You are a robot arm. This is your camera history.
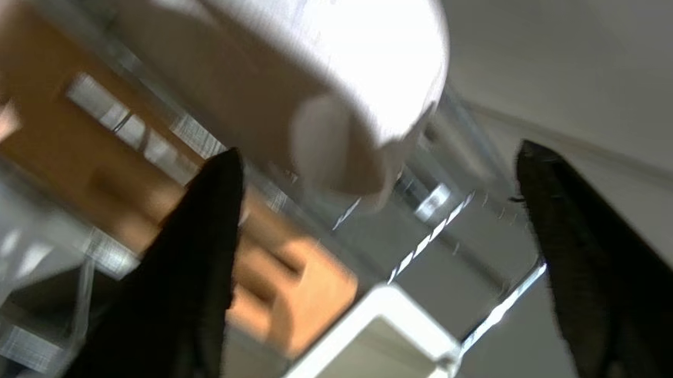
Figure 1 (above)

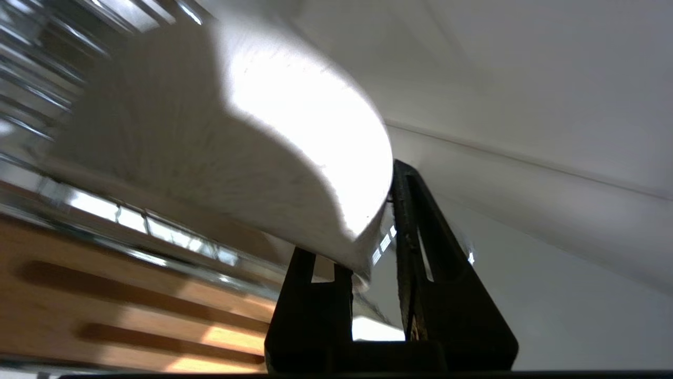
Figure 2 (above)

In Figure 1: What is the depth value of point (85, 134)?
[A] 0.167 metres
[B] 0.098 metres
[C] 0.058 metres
A
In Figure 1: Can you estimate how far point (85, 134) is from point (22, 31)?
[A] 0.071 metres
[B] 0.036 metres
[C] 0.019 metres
B
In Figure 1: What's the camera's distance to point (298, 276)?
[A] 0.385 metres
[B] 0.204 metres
B
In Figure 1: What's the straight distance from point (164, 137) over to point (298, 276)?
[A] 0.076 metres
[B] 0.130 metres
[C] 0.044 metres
A
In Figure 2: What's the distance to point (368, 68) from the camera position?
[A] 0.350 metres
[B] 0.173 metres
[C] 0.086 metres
A
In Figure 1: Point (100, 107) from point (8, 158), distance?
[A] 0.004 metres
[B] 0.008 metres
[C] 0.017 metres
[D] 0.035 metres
D
